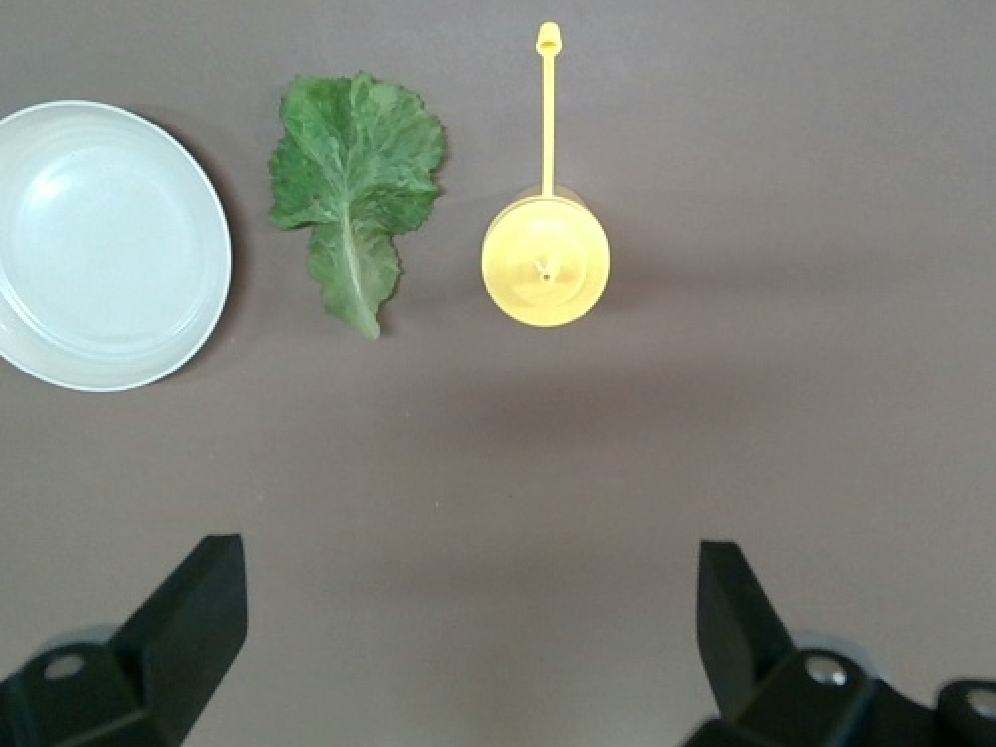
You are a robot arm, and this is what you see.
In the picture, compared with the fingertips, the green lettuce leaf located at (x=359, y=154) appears higher.
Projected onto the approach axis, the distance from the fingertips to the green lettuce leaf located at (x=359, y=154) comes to 0.361 m.
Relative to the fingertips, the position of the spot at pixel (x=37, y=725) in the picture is lower.
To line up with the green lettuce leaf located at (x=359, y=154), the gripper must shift left.
